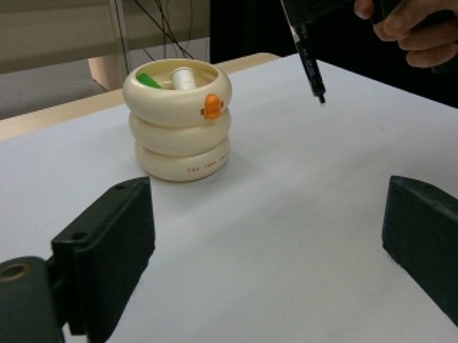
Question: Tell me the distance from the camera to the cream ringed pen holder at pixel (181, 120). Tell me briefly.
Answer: 271 millimetres, roughly.

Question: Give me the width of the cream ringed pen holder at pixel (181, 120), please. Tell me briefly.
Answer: I'd estimate 98 millimetres.

